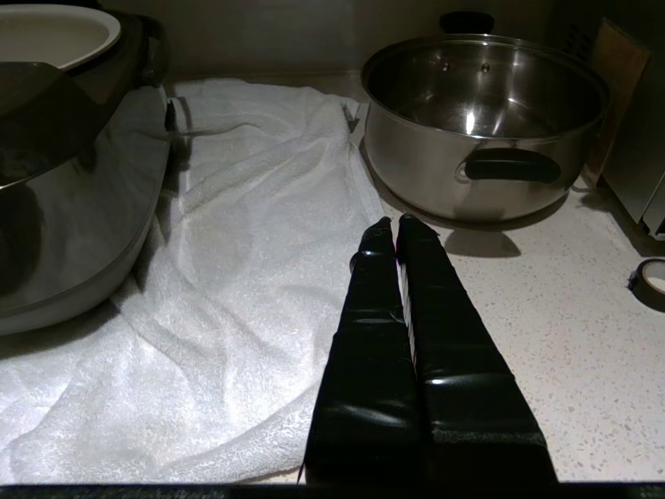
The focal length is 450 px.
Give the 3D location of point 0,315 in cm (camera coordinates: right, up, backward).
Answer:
(-22.6, -4.5, -32.0)

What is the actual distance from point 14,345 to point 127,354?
0.289ft

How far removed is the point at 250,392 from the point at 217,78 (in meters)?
0.475

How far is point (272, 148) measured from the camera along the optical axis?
0.544m

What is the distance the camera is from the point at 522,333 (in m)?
0.361

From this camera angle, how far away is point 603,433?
0.303 m

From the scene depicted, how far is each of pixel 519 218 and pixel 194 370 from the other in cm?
34.3

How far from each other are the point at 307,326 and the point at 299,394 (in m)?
0.060

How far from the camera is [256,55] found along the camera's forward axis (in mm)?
643

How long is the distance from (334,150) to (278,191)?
0.310 ft

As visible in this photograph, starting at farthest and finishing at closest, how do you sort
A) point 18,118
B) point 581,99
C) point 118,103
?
point 581,99 > point 118,103 > point 18,118

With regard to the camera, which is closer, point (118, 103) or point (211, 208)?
point (118, 103)

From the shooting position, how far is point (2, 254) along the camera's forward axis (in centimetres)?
29.1

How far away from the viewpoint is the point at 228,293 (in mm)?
394

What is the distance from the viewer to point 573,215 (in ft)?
1.492

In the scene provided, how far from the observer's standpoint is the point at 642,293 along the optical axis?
0.378m

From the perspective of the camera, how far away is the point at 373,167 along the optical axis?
52.8 centimetres

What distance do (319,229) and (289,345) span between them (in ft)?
0.447

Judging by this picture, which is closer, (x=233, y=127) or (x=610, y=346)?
(x=610, y=346)

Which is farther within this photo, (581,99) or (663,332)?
(581,99)

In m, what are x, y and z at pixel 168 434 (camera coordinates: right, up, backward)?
(-0.110, -0.126, -0.309)

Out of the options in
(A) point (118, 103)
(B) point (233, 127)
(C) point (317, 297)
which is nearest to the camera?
(A) point (118, 103)

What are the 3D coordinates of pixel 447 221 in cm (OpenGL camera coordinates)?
(12.0, 2.9, -45.9)
